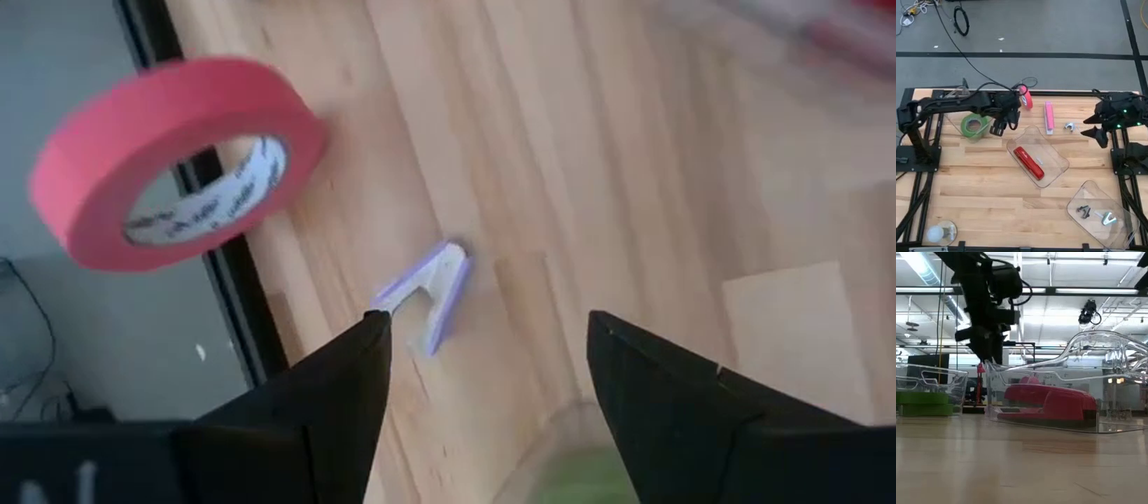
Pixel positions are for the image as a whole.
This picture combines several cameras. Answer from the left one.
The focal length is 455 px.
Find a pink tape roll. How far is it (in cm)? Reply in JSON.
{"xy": [172, 160], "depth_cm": 16.9}
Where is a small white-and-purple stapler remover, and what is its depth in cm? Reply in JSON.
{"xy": [446, 275], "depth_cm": 22.9}
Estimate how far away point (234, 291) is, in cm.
27.7
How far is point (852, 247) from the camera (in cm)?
17.3
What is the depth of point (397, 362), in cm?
26.3
